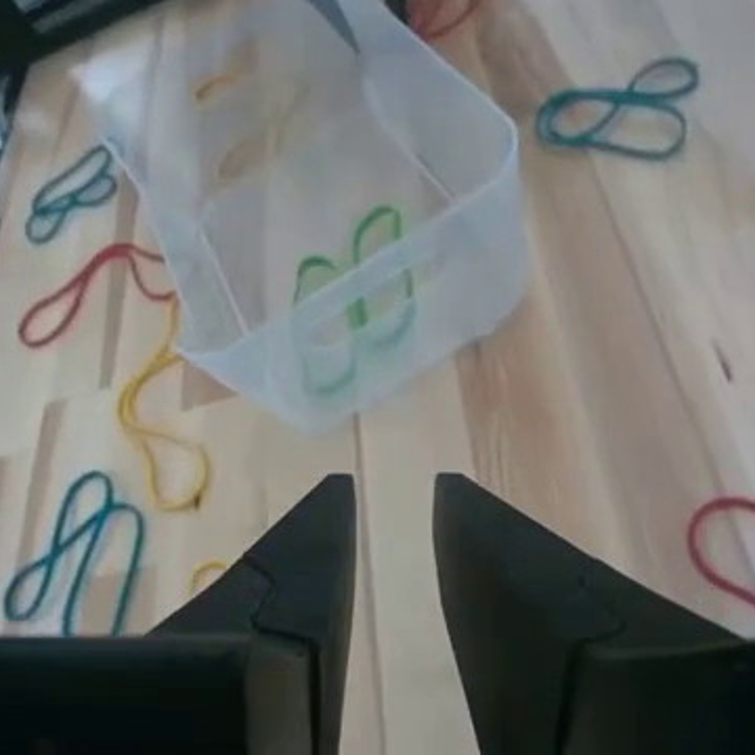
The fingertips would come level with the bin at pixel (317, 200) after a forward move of 0.279 m.
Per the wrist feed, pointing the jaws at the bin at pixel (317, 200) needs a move up.
